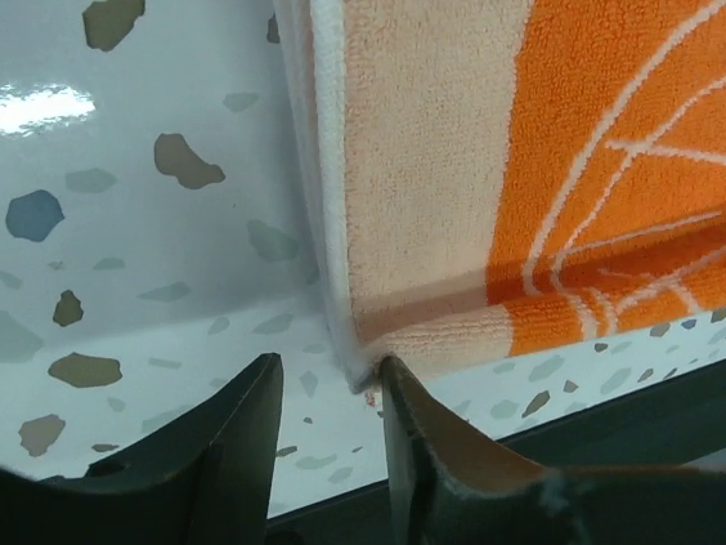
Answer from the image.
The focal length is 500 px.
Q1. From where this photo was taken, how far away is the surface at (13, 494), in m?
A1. Roughly 0.036 m

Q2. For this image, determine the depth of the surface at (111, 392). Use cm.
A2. Roughly 17.0 cm

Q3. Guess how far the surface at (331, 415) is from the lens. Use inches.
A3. Roughly 8.5 in

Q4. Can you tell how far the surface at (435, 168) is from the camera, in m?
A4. Roughly 0.132 m

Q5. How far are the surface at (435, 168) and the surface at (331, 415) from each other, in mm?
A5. Roughly 126 mm

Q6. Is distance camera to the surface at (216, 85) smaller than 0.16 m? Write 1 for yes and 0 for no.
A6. 1

